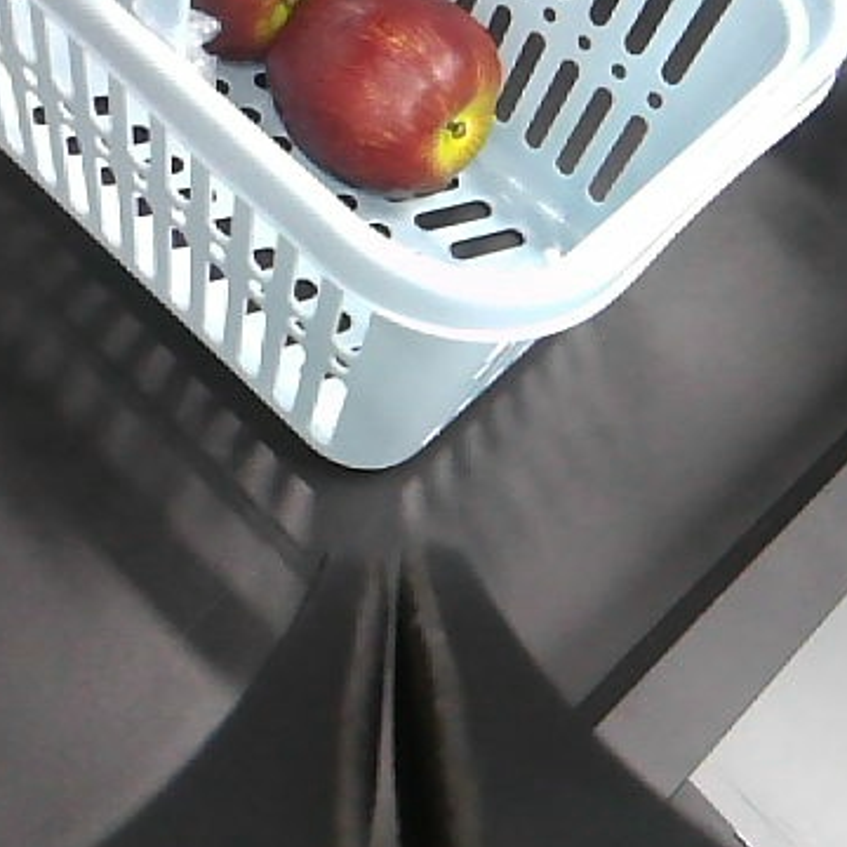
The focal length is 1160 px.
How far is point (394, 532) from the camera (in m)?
0.377
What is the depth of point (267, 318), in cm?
32.5
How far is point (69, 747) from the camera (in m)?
0.319
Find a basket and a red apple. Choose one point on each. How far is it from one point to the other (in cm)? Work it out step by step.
Basket: pixel (664, 1), depth ≈ 38.5 cm
Red apple: pixel (387, 76), depth ≈ 37.0 cm
Offset in the image plane ≈ 9.5 cm
Depth offset = 38.5 - 37.0 = 1.5 cm
Straight-line distance = sqrt(offset in the image plane^2 + depth offset^2) = sqrt(9.5^2 + 1.5^2) = 9.6 cm
